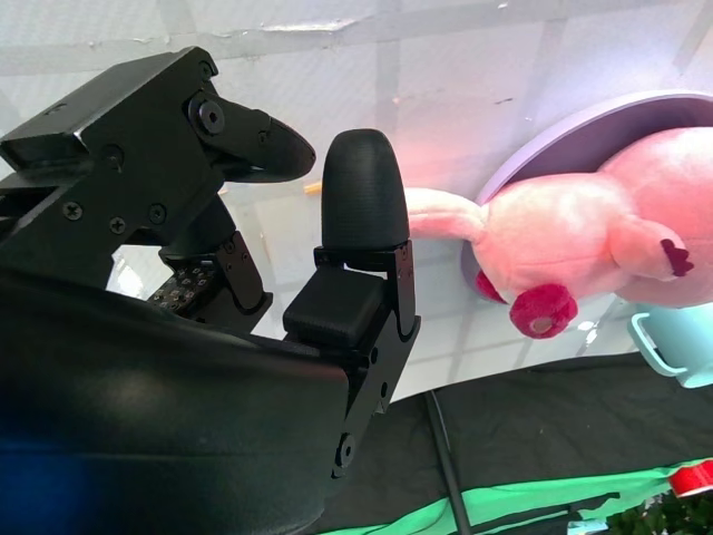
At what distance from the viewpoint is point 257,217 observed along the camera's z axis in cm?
27.2

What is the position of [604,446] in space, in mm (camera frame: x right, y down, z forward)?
(469, 336, 833)

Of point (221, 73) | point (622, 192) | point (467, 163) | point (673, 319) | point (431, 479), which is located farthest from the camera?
point (431, 479)

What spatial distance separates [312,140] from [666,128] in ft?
0.67

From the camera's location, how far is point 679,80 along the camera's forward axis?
26.1 cm

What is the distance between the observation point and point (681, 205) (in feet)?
0.72

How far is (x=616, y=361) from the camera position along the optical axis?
0.92 meters

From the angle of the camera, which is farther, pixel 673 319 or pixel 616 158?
pixel 673 319

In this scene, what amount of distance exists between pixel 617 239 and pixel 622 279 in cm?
3.2

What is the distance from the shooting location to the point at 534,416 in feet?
2.82

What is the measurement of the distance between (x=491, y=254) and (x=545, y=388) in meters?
0.75

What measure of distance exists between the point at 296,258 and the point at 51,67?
172 mm

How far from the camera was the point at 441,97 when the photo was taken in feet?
0.77

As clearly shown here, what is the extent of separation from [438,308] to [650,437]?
2.390ft

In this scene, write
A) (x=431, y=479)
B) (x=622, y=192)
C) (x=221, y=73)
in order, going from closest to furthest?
(x=221, y=73) < (x=622, y=192) < (x=431, y=479)

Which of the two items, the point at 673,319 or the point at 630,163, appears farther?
the point at 673,319

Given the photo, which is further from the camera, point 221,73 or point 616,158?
point 616,158

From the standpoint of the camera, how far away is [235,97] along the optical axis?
0.21 meters

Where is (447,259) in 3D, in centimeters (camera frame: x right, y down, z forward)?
(6.9, -0.9, 34.7)

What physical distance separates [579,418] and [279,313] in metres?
0.75

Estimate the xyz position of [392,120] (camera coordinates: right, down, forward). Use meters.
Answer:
(0.018, -0.082, 0.240)

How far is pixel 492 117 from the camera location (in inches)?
9.98

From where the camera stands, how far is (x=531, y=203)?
23.7cm
